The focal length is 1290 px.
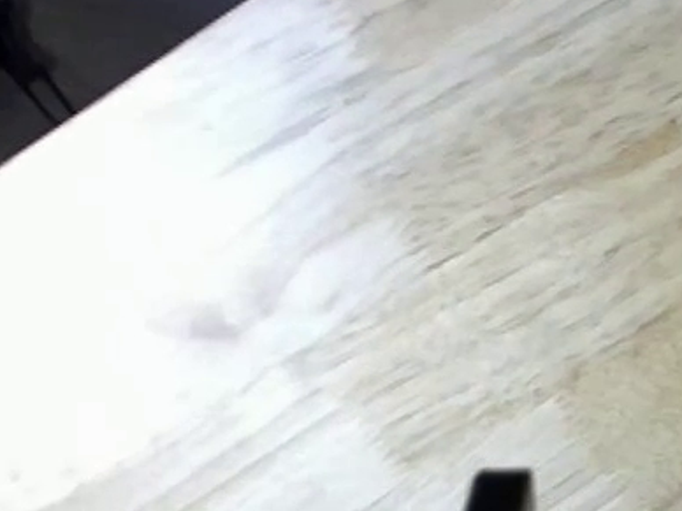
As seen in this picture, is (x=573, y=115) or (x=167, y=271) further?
(x=167, y=271)

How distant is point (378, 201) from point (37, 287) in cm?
10.0

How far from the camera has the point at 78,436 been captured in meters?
0.41

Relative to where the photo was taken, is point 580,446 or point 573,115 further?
point 580,446

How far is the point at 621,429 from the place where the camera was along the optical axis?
14.98 inches

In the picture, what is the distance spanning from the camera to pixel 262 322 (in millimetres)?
389

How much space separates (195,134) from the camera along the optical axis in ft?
1.24

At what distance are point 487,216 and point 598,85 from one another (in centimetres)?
4.9

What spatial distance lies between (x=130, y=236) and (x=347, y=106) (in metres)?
0.07

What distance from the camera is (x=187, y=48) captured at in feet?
1.22

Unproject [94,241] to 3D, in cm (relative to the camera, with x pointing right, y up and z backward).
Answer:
(-6.7, 0.3, -39.1)

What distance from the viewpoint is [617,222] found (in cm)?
36.4

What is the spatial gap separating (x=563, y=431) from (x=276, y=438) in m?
0.09

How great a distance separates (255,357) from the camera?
39.2cm

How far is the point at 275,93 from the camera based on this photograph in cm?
37.0

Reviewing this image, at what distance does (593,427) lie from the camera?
38.2cm

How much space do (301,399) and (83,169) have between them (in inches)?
3.44

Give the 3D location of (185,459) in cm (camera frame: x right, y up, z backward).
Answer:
(-4.5, -6.2, -40.5)

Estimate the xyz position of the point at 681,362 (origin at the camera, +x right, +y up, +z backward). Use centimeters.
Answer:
(10.0, -3.1, -37.2)

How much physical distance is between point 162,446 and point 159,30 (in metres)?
0.72
